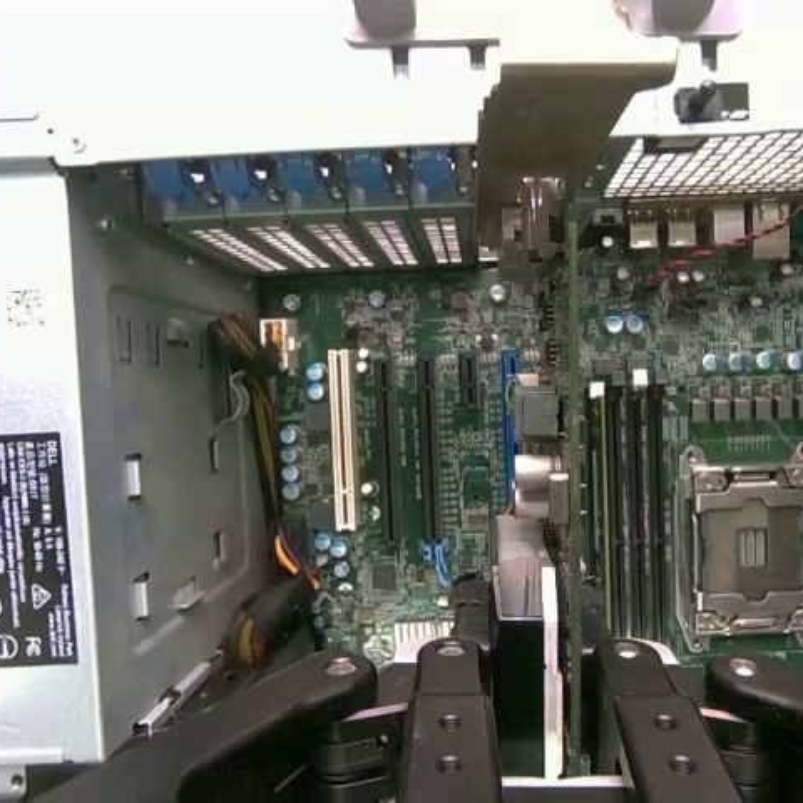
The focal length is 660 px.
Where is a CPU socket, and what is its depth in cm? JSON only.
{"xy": [750, 522], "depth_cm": 32.1}
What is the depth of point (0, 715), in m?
0.18
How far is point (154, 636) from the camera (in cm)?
21.3
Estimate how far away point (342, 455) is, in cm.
31.1
